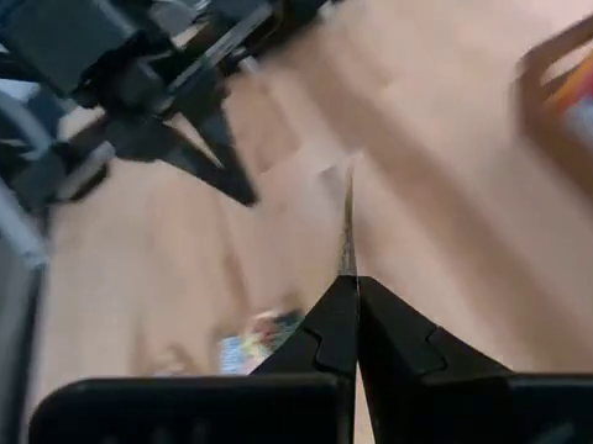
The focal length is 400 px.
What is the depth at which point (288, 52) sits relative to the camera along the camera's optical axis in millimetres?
451

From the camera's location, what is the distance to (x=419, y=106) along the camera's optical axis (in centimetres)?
32.2

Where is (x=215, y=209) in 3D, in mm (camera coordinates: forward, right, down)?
(376, -74, -12)

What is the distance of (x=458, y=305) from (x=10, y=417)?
388 mm

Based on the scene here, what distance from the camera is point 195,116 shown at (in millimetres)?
231

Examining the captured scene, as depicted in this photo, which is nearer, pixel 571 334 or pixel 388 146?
pixel 571 334

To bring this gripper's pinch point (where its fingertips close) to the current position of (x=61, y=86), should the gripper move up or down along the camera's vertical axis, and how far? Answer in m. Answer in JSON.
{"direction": "up", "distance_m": 0.084}

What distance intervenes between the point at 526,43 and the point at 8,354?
55.1 cm

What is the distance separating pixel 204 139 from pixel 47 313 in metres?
0.30

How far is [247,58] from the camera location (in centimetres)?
46.3

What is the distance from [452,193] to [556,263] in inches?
3.12

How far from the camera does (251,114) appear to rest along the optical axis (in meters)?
0.42

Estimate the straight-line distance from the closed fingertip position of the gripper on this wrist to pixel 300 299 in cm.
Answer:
18.2

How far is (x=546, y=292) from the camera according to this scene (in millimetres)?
212

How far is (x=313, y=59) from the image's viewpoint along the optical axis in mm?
423

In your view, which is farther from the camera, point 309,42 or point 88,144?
point 309,42

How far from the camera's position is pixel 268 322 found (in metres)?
0.29

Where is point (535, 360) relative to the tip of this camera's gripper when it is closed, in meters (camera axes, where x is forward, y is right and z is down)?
(0.091, 0.107, 0.054)

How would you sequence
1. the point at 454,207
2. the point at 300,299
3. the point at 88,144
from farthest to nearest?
1. the point at 300,299
2. the point at 454,207
3. the point at 88,144

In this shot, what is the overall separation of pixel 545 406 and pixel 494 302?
0.698 ft

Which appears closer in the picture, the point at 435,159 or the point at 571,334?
the point at 571,334

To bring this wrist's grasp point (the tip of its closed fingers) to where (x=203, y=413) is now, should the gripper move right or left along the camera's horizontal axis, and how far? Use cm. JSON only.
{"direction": "left", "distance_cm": 2.6}

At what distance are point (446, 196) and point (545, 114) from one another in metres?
0.08

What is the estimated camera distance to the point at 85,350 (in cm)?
36.4

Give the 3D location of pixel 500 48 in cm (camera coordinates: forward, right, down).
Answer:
(31.1, 16.6, -14.1)

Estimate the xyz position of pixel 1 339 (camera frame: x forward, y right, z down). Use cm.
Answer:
(42.8, -30.1, 12.1)

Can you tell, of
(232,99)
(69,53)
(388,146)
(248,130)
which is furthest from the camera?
(232,99)
